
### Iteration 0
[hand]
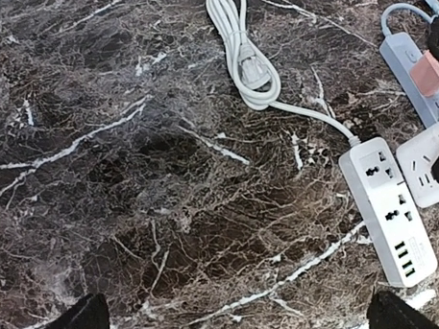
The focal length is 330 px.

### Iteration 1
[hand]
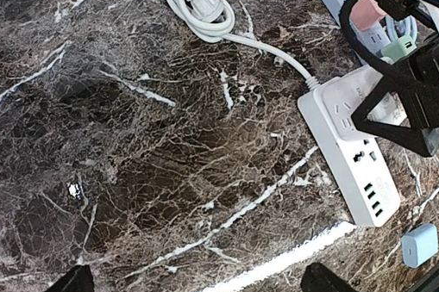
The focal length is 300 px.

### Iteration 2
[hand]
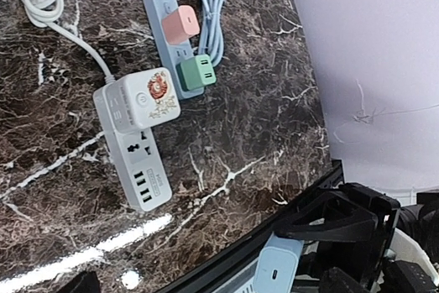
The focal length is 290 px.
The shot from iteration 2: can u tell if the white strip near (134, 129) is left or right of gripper Left.
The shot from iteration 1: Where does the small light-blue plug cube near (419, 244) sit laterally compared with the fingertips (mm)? 257 mm to the right.
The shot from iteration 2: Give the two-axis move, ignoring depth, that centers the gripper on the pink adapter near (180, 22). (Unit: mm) 39 mm to the left / 80 mm up.
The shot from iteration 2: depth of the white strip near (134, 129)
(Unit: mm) Approx. 289 mm.
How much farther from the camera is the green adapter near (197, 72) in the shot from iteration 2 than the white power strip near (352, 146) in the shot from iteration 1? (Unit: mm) 96 mm.
